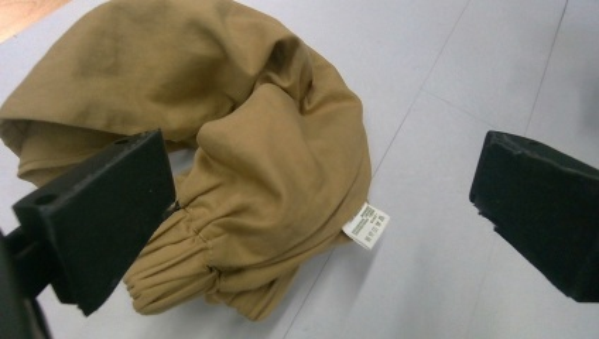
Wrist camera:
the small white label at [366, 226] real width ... 16 mm
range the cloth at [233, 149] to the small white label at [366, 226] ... 79 mm
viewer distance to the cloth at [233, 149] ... 147 mm
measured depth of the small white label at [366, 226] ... 162 mm
